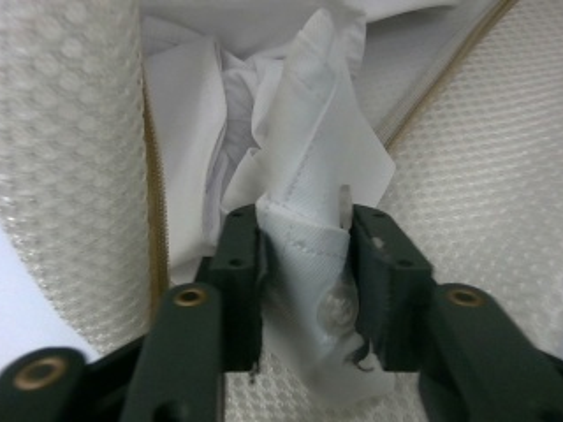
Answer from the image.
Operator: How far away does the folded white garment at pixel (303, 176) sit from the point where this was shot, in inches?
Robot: It's 3.6 in away.
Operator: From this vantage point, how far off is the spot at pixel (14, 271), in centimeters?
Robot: It's 16.1 cm away.
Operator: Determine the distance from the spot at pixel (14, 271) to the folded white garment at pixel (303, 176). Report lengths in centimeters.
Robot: Roughly 14.2 cm in a straight line.
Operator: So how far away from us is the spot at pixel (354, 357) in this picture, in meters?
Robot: The depth is 0.085 m.
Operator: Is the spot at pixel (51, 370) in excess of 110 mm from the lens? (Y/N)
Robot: N
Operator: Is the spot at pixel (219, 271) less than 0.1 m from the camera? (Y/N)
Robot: Y
